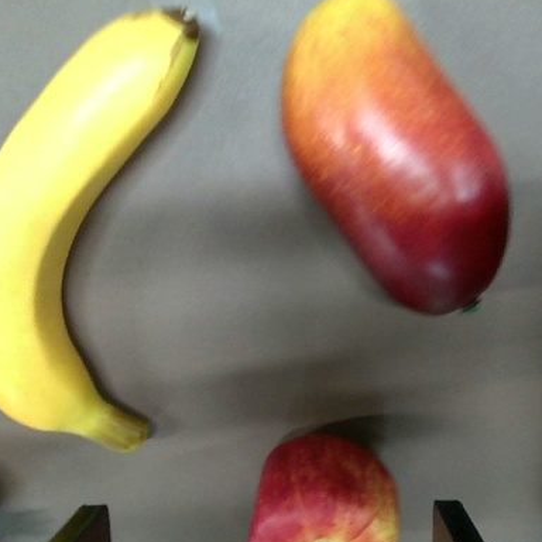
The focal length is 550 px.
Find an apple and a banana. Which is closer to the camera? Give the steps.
Apple: at (325, 521), depth ≈ 21.6 cm
Banana: at (122, 82), depth ≈ 19.0 cm
Compare the depths: 19.0 < 21.6
Closer: banana
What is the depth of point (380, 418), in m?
0.270
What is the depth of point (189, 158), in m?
0.229
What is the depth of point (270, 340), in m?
0.255
